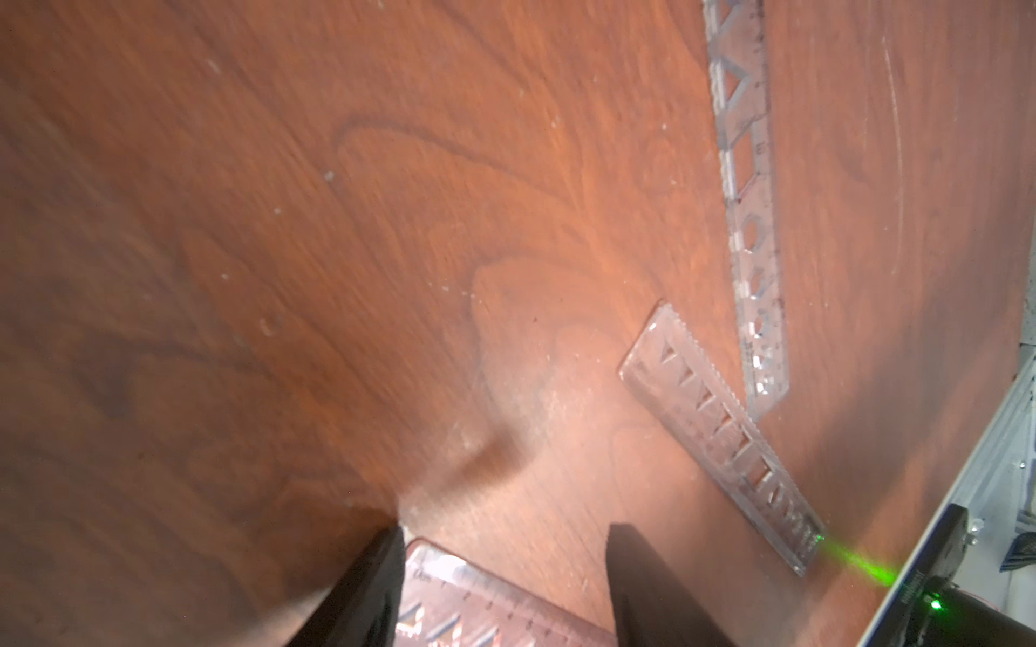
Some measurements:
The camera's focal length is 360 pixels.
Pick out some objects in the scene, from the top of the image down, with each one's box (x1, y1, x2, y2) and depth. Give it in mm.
clear plastic ruler: [704, 0, 789, 420], 121 mm
clear plastic ruler: [619, 304, 823, 575], 130 mm
clear plastic ruler: [394, 539, 617, 647], 107 mm

